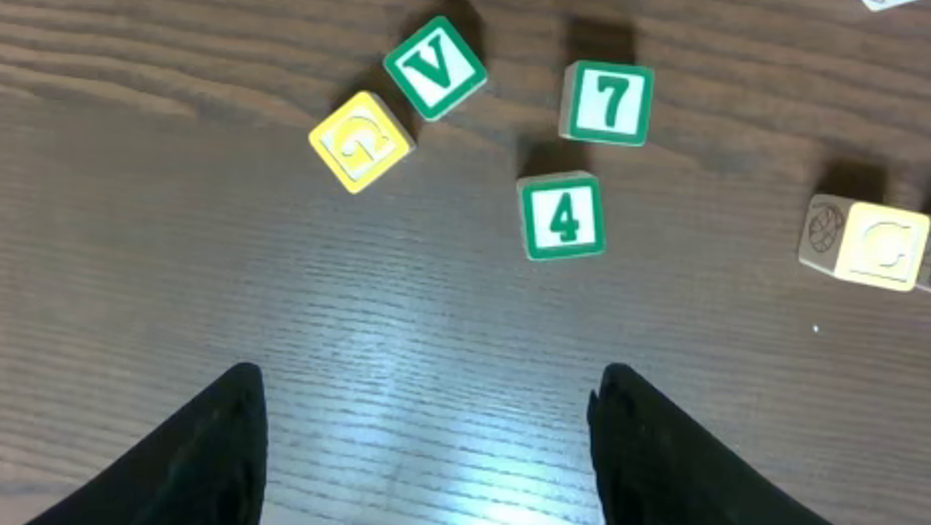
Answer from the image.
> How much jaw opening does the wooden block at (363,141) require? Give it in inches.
The span of the wooden block at (363,141) from edge to edge is 1.2 in.
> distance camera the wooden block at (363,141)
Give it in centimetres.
The distance from the camera to the wooden block at (363,141) is 25.6 cm.
